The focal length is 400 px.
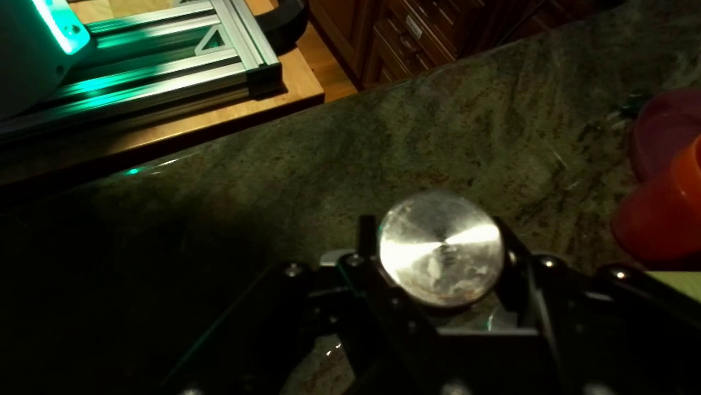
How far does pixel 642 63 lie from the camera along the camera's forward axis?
486 millimetres

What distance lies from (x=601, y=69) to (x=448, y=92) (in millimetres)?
200

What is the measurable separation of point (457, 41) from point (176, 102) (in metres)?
0.746

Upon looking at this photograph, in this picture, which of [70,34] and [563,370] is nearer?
[563,370]

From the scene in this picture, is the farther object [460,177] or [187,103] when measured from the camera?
[187,103]

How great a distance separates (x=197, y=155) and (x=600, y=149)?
390 mm

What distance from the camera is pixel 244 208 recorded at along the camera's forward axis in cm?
32.6

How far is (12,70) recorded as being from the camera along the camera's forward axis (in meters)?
0.329

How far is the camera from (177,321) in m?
0.279

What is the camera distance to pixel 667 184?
0.301 meters

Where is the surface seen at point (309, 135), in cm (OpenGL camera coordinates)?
(-4.1, 5.9, -36.9)

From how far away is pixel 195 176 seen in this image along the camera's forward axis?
33.3 cm

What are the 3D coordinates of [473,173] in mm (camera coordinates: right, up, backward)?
(111, 25, -374)

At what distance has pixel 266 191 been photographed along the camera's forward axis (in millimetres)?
336

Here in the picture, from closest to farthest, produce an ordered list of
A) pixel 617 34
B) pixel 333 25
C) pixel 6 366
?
pixel 6 366, pixel 617 34, pixel 333 25

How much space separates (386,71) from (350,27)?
0.748ft

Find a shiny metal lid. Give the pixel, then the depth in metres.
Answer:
(441,258), 0.138 metres

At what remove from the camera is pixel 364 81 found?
1416 millimetres
